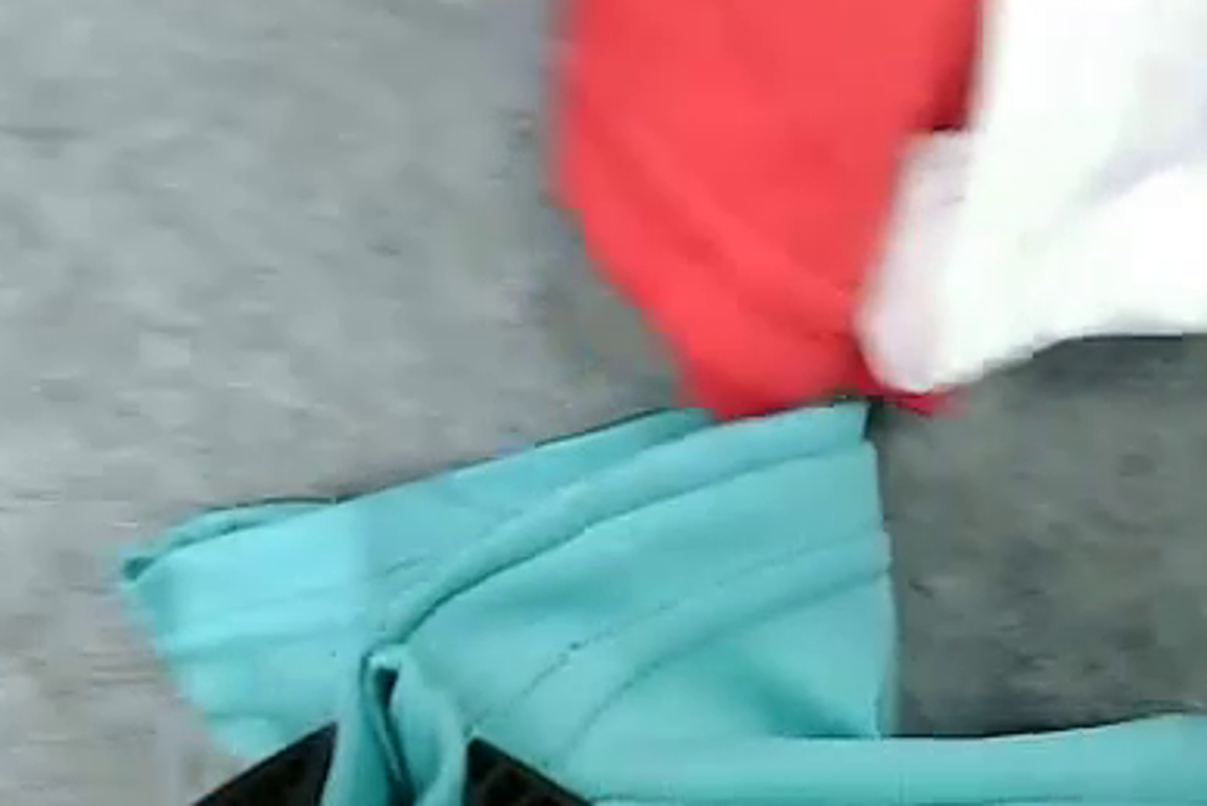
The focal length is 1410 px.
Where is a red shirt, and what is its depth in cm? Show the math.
Position in the image: (782, 91)
Endpoints: (560, 80), (955, 124)
Size in pixels = sqrt((955 - 560)^2 + (124 - 80)^2) = 397 px
Real size ≈ 5.1 cm
Distance = focal length * real size / size in pixels = 1410 * 5.1 / 397 = 18.1 cm
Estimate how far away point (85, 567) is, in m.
0.228
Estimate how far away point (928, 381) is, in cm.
18.4
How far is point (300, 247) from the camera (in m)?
0.204
